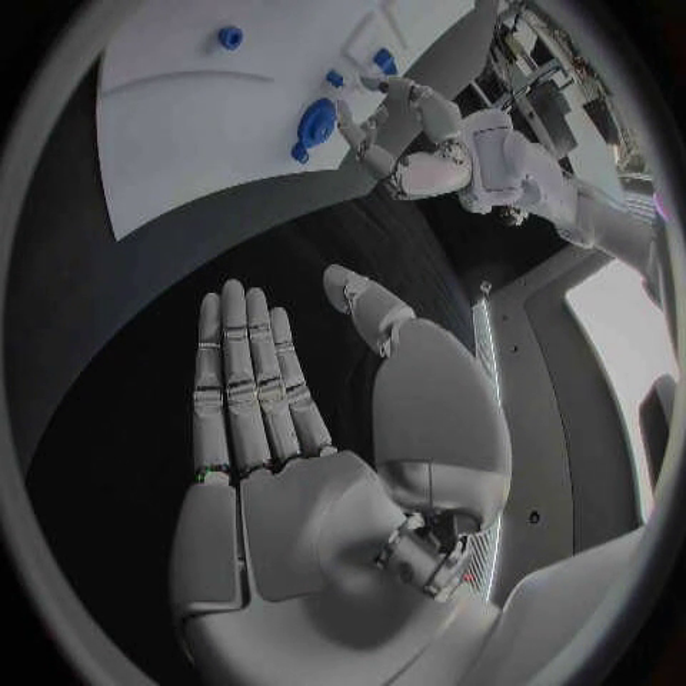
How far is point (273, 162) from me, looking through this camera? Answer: I'd say 21.0 cm.
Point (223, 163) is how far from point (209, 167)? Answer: Estimated: 1.8 cm.
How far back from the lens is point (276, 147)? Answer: 19.1 cm or so.
